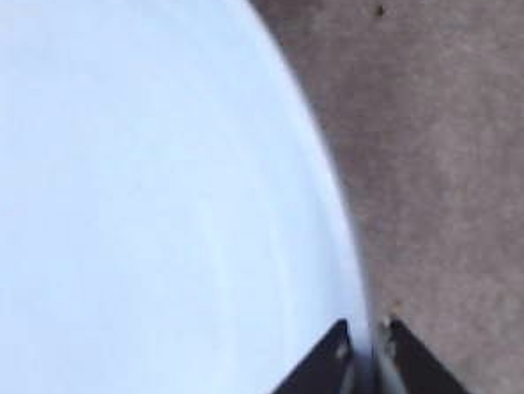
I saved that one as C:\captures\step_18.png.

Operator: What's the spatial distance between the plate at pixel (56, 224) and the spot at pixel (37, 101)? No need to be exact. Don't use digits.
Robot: three centimetres
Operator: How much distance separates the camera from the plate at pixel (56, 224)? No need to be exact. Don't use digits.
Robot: nineteen centimetres
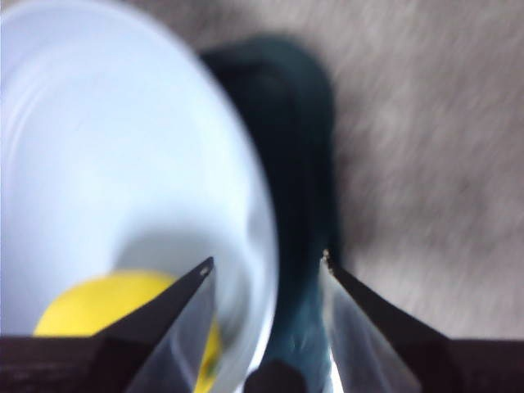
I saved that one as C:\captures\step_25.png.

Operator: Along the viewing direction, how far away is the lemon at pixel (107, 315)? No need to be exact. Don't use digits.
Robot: thirteen centimetres
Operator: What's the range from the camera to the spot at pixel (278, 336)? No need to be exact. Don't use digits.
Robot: fifteen centimetres
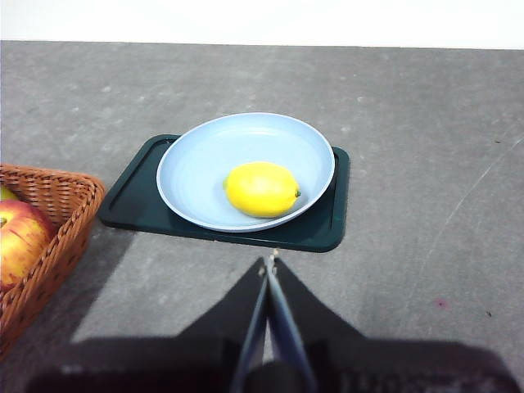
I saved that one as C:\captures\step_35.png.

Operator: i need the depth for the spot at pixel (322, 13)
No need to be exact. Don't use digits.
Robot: sixty-seven centimetres
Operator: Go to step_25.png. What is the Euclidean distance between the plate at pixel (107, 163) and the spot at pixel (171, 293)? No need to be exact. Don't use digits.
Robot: ten centimetres
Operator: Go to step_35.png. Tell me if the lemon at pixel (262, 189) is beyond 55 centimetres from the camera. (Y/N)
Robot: N
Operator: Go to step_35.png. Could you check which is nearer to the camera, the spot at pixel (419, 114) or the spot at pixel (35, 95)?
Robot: the spot at pixel (419, 114)
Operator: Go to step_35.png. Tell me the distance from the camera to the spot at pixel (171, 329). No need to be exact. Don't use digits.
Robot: thirty-one centimetres
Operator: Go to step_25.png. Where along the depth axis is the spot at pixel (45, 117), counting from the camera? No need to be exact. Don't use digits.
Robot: eighteen centimetres
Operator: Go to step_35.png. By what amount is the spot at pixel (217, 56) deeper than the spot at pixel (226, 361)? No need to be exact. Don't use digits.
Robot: sixty-three centimetres
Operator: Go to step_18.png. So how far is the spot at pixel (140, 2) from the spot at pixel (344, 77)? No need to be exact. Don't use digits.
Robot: thirteen centimetres
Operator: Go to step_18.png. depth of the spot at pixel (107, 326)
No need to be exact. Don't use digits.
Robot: eighteen centimetres
